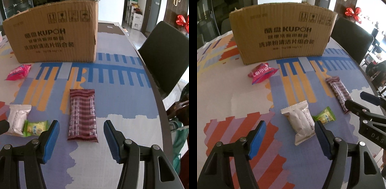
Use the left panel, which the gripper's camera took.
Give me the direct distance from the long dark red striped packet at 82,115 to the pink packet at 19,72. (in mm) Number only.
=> 163
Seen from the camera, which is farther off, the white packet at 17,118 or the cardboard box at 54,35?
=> cardboard box
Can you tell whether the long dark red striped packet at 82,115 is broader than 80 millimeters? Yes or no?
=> no
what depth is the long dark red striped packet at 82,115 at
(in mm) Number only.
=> 157
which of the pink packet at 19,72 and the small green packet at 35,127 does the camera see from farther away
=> pink packet
